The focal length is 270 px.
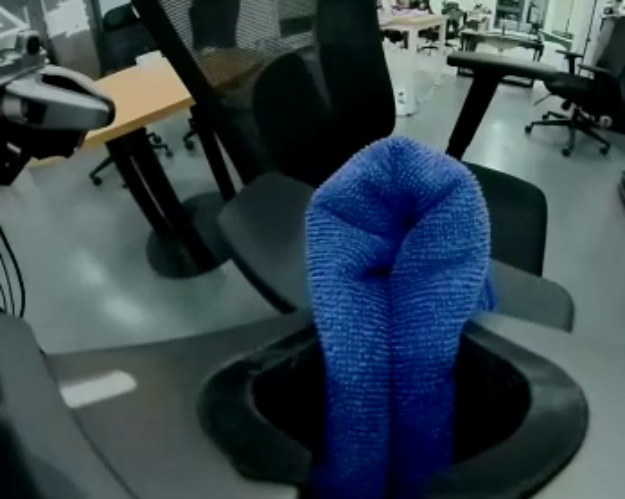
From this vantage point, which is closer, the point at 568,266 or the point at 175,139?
the point at 568,266

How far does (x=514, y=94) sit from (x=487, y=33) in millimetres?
862

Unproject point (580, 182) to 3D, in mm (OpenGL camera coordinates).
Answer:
(1585, 304, -1078)

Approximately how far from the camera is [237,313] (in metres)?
1.13

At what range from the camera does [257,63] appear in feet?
1.18

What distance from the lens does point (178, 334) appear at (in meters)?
1.11

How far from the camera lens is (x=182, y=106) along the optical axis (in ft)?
2.05

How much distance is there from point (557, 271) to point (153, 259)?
1846 mm

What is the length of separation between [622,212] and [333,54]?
5.601 ft

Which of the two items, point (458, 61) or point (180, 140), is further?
point (180, 140)

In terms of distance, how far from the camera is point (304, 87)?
1.385ft

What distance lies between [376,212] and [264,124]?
1.280 ft

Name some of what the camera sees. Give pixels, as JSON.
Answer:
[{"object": "folded blue cloth", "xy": [392, 313]}]

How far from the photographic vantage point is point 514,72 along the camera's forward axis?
35.1cm

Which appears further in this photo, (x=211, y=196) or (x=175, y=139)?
(x=175, y=139)

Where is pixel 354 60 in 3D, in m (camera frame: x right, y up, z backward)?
(0.066, 0.379, -0.459)

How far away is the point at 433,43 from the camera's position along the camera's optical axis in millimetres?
4235

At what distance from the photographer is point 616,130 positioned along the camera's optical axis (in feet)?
4.06
